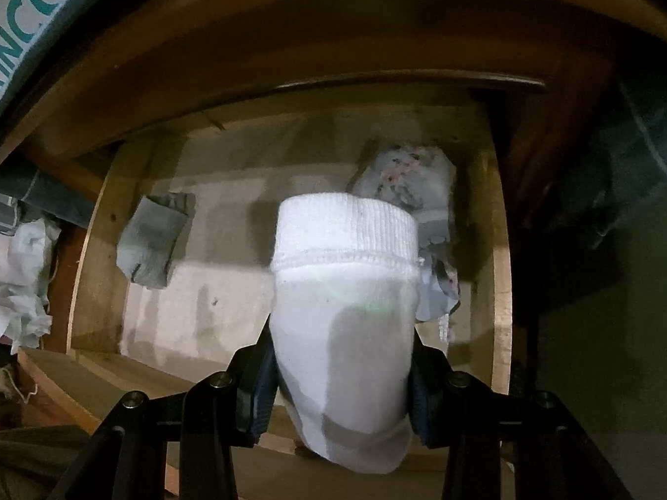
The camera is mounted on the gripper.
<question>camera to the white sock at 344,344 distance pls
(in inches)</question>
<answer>I'd estimate 3.4 in.</answer>
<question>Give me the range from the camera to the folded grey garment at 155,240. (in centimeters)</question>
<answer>It's 25.4 cm away.</answer>
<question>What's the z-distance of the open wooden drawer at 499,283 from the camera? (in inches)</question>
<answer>Its depth is about 5.6 in.</answer>
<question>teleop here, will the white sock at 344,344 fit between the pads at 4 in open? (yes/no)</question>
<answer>Yes.</answer>
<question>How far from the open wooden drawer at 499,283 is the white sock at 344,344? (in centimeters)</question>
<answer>roughly 9.9 cm</answer>
